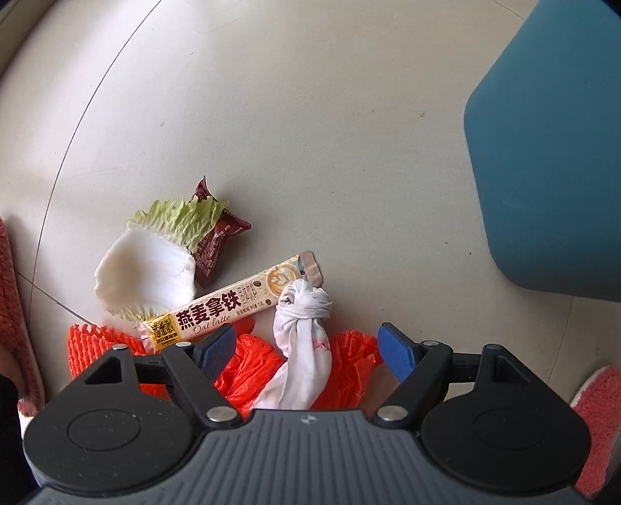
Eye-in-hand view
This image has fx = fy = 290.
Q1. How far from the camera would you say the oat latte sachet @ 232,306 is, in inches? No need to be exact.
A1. 8 in

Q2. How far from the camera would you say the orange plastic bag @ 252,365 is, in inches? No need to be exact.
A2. 7 in

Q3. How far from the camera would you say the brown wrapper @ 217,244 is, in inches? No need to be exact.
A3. 8 in

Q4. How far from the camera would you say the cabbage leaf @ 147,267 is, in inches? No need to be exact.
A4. 8 in

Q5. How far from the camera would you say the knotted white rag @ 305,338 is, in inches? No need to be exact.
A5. 6 in

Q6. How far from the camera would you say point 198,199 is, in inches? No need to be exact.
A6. 8 in

